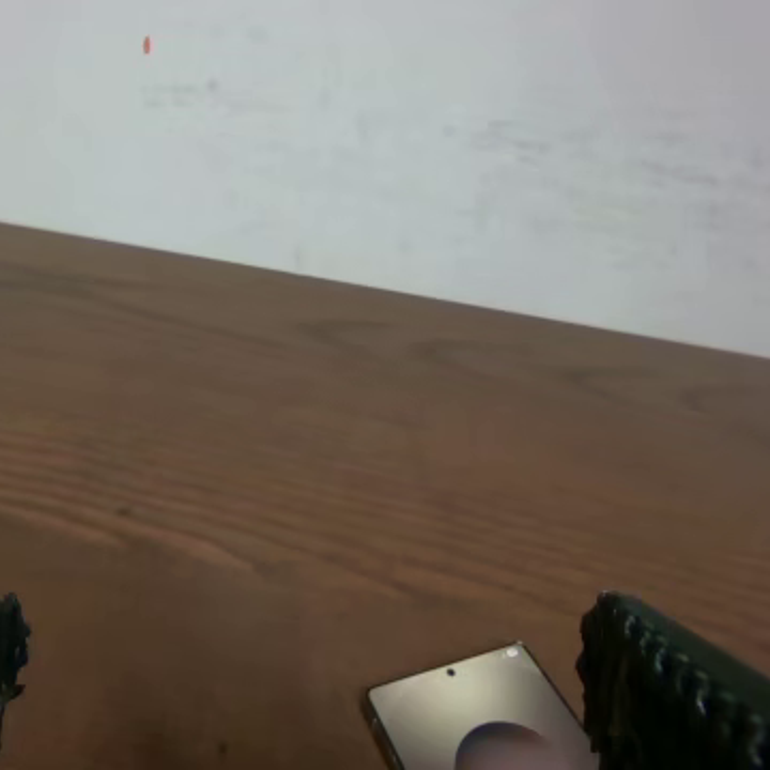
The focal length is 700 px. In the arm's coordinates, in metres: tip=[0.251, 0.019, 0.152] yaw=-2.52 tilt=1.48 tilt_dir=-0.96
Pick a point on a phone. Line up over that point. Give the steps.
Phone: pixel (473, 715)
Spot straight below the gripper: below the picture
Gap right in the picture ≈ 0.087 m
Gap up in the picture ≈ 0.095 m
Picture right, in the arm's axes = (cos(yaw), sin(yaw)) = (cos(-2.52), sin(-2.52)) = (-0.813, -0.582)
Picture up, in the arm's axes = (-sin(yaw), cos(yaw)) = (0.582, -0.813)
Move = gap right × picture right + gap up × picture up = 0.087 × (-0.813, -0.582) + 0.095 × (0.582, -0.813) = (-0.015, -0.128) m
Target = tip + move = (0.251, 0.019) + (-0.015, -0.128) = (0.236, -0.109) m
Length of the move = √((-0.015)² + (-0.128)²) = 0.129 m
Lined up before the move (within 0.02 m)? 0.129 ≥ 0.02, so no
